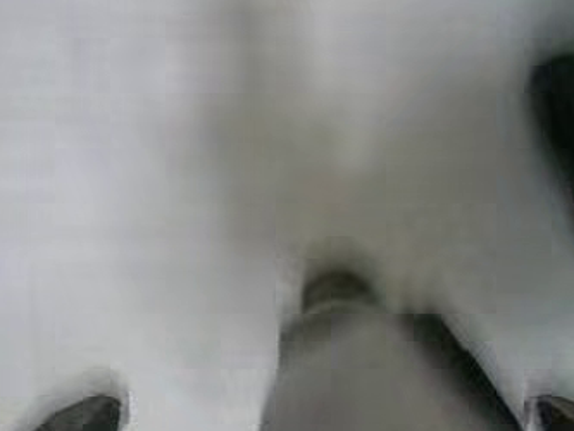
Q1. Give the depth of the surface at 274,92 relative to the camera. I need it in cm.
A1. approx. 52.4 centimeters

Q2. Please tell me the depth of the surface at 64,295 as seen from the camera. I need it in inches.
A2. approx. 21.7 inches

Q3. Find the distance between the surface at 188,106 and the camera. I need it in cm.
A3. approx. 52.7 centimeters

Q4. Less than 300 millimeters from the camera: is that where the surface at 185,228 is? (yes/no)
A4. no

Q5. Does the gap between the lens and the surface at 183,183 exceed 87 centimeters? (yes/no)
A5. no

